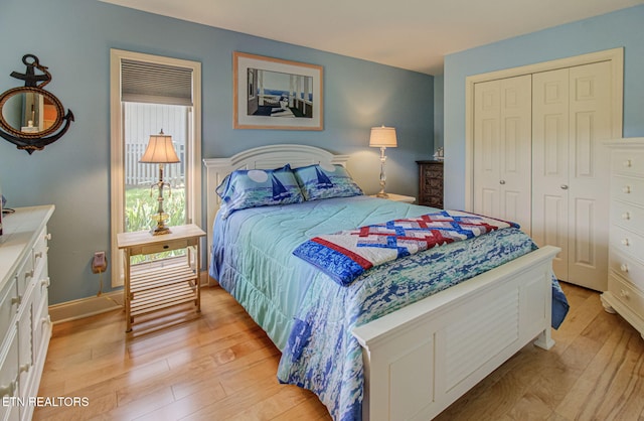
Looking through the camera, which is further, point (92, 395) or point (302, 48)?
point (302, 48)

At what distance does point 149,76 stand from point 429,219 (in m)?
2.43

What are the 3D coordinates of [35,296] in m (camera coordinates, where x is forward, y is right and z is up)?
(1.71, -1.45, -0.44)

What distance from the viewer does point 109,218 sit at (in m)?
2.65

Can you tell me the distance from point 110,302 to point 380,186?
125 inches

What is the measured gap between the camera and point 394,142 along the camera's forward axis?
4.05 meters

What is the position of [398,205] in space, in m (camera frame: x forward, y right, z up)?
(2.67, 0.61, 0.04)

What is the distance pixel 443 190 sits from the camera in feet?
14.4

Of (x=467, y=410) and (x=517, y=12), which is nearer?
(x=467, y=410)

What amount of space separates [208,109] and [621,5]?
3452 mm

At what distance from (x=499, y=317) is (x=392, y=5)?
237 centimetres

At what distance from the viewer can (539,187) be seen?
330cm

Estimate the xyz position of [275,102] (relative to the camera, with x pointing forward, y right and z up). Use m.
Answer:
(3.43, -0.48, 1.10)

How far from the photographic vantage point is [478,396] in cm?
168

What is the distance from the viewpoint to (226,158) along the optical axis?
312 cm

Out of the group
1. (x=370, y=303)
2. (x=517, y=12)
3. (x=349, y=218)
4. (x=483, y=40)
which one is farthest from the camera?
(x=483, y=40)

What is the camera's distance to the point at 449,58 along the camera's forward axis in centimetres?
392

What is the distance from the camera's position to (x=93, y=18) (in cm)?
249

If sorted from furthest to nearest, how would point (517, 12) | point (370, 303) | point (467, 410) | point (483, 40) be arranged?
point (483, 40) → point (517, 12) → point (467, 410) → point (370, 303)

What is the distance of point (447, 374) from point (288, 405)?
76cm

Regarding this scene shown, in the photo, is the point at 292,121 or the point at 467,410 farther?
the point at 292,121

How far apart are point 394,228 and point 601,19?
8.90 feet

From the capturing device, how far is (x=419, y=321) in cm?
133
